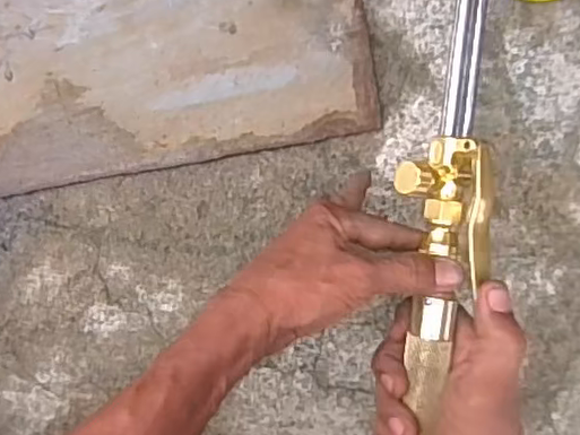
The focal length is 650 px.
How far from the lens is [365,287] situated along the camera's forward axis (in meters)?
0.388

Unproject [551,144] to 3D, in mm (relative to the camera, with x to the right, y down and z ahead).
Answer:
(202, -60, 550)

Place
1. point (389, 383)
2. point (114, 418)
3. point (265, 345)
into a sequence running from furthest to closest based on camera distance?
point (389, 383), point (265, 345), point (114, 418)

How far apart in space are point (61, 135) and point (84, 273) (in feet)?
0.401

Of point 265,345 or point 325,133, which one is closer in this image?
point 265,345

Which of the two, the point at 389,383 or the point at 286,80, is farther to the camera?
the point at 286,80

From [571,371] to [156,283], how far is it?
327 mm

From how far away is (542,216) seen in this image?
1.790 ft

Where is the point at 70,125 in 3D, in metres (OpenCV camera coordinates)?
(-0.189, -0.079, 0.532)

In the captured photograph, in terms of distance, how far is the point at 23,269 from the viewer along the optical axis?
0.539 meters

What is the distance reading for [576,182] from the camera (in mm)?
549

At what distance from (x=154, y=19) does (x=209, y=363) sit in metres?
0.306

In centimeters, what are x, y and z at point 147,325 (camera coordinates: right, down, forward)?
(-12.1, 9.1, 54.0)

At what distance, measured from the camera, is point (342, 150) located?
0.550 m

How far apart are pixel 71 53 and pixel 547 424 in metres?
0.477

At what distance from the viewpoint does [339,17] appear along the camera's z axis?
1.744 ft

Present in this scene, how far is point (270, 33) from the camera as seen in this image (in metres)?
0.531

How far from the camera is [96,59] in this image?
1.722 ft

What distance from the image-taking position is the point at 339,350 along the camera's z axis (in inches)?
21.25

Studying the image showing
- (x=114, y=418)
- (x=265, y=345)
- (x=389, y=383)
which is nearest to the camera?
(x=114, y=418)

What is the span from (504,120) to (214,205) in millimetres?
245

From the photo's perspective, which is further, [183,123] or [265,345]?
[183,123]

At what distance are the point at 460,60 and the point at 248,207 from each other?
0.687ft
